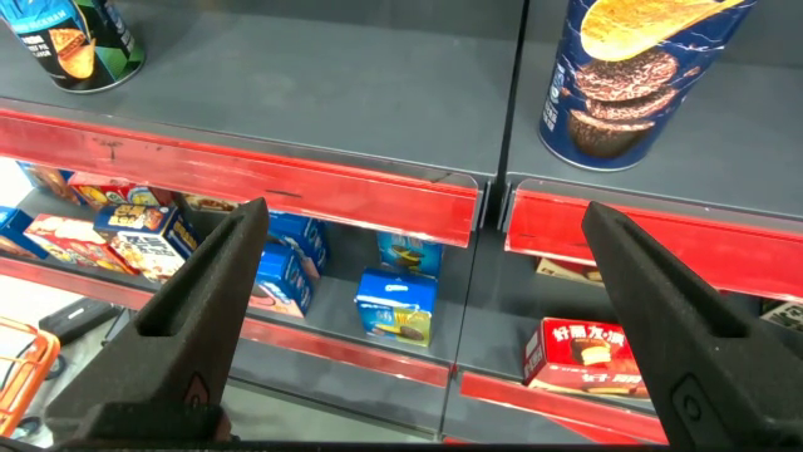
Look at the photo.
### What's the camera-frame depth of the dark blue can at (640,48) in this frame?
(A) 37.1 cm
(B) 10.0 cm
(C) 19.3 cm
(C)

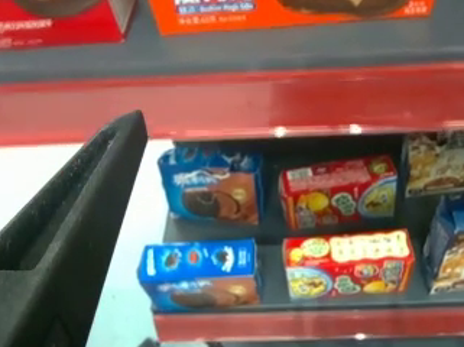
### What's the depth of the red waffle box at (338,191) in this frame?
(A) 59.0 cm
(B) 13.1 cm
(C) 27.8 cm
(A)

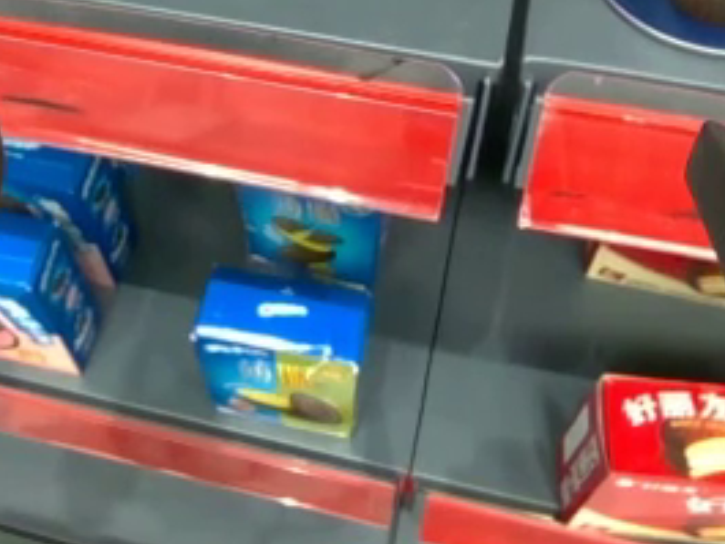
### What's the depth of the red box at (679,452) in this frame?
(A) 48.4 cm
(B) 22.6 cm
(A)

